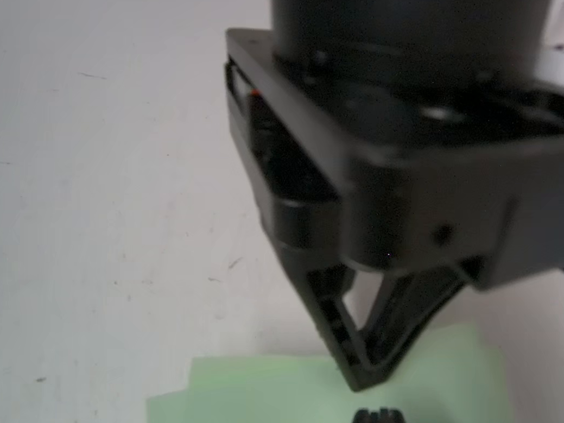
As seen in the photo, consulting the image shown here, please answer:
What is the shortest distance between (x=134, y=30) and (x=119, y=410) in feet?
0.74

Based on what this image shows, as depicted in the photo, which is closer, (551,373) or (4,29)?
(551,373)

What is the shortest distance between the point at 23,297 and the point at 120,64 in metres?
0.14

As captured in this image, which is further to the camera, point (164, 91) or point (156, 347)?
point (164, 91)

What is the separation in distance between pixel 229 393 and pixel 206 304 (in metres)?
0.04

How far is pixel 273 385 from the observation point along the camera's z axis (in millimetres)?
138

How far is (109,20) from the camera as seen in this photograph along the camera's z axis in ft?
0.93

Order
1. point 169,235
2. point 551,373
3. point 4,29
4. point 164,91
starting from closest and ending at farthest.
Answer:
point 551,373 < point 169,235 < point 164,91 < point 4,29

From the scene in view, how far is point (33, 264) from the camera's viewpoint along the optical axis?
0.17 meters

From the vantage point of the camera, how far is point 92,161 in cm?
20.7

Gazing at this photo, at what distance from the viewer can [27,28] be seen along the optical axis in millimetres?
276

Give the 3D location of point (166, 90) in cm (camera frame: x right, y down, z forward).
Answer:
(-6.3, -6.6, 23.9)

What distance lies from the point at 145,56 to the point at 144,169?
92mm

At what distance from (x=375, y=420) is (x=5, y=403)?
0.13 m

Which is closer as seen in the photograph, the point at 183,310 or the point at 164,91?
the point at 183,310

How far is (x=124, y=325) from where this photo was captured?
0.16m

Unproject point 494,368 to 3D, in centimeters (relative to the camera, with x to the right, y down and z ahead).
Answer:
(8.6, 6.0, 13.2)

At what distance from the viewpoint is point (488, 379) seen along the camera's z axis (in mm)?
130

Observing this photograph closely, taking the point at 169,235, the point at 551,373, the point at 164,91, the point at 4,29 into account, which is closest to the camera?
the point at 551,373

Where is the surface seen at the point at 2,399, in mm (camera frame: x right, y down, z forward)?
(-89, 58, 146)

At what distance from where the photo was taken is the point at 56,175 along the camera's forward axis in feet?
0.67

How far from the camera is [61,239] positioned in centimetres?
18.1

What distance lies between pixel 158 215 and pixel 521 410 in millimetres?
174
